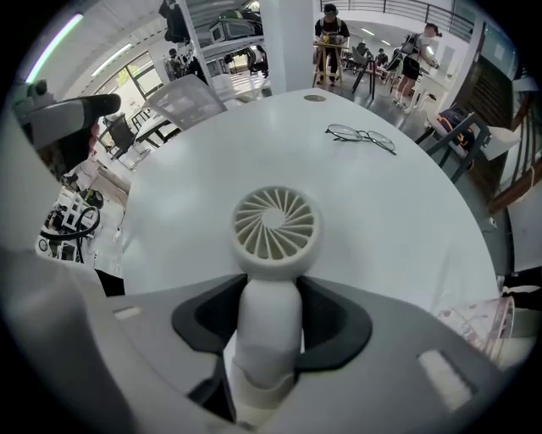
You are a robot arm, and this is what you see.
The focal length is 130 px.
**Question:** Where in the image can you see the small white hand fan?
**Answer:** (273, 221)

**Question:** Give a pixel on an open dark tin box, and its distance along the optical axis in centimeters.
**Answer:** not in frame

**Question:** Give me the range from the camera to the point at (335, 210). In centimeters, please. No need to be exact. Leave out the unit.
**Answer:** 13

